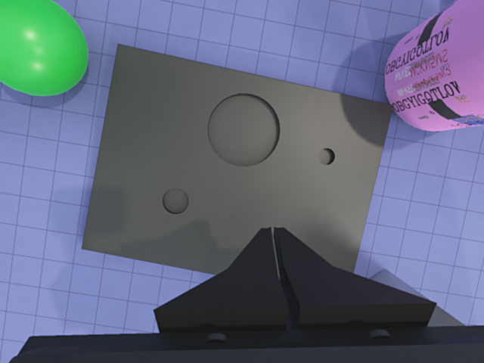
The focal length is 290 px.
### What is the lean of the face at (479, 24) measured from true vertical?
~0 deg.

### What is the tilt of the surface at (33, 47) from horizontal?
~36 deg.

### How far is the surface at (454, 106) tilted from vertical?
~0 deg.

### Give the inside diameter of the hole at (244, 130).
~5 centimeters.

